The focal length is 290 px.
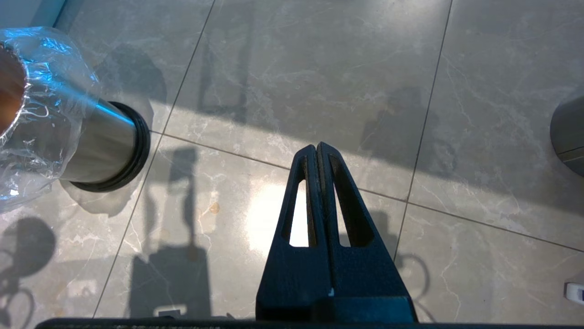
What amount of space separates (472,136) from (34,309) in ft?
3.504

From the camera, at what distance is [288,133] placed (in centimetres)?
69.2

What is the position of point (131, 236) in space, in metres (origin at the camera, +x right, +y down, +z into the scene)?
(-0.378, 0.160, 0.676)

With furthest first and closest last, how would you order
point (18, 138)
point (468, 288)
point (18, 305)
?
point (18, 305)
point (468, 288)
point (18, 138)

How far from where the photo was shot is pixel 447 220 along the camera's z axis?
2.051 feet

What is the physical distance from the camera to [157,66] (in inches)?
29.67

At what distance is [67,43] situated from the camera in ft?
1.754

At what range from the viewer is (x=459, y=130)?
0.661m

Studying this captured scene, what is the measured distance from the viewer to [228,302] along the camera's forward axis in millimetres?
630

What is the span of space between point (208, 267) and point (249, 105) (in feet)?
1.264

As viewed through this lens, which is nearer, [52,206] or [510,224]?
[510,224]

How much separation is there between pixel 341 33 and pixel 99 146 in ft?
1.995

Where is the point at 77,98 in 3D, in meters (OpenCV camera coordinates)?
(-0.374, -0.119, 0.501)

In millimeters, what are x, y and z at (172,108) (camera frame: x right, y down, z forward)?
(-303, -145, 728)

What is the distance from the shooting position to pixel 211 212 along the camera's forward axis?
671 millimetres

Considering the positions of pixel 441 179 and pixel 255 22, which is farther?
pixel 255 22

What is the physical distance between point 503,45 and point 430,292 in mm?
599

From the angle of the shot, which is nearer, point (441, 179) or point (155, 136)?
point (441, 179)

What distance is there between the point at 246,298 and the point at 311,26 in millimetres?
664

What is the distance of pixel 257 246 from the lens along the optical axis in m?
0.648

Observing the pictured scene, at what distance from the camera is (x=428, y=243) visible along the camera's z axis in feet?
2.030

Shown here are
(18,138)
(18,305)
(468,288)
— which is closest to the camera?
(18,138)

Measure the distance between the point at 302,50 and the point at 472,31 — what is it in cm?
41.5
